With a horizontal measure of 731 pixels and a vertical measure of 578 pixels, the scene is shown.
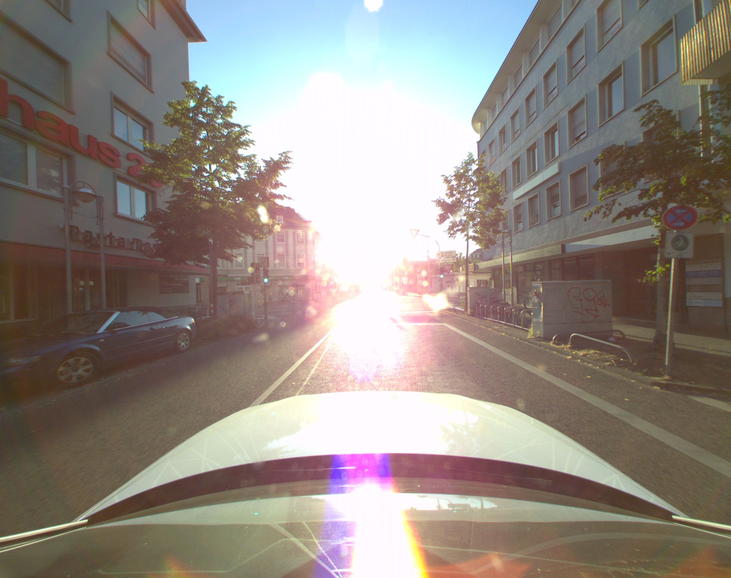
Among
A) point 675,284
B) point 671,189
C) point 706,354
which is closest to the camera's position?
point 671,189

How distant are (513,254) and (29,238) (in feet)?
64.8

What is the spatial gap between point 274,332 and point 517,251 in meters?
16.3

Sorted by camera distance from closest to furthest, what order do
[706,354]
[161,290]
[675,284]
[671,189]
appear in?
[671,189] < [706,354] < [675,284] < [161,290]

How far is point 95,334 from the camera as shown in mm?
5324

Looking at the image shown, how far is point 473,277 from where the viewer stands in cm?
5558

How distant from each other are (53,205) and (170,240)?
3093 millimetres

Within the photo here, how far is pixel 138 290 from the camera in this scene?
1160 cm

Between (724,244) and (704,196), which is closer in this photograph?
(704,196)

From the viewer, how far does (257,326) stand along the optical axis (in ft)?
39.5

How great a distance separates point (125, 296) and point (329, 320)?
8406 mm

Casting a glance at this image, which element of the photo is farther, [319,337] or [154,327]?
[319,337]

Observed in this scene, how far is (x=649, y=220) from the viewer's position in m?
9.61

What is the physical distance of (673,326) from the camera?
8633mm

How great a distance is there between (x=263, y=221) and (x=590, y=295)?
11362 mm

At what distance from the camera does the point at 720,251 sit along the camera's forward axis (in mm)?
7684

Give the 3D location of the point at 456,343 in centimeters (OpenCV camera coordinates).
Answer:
(233, 152, 746)

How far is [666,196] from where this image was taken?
4987mm

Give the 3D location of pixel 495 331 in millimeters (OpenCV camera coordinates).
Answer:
(4392, 1532, 9637)

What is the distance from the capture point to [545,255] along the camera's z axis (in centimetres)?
1279

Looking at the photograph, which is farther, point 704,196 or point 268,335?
point 268,335

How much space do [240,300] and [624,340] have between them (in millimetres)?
14030

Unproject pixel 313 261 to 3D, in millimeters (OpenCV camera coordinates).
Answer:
(-8862, -4039, 42707)
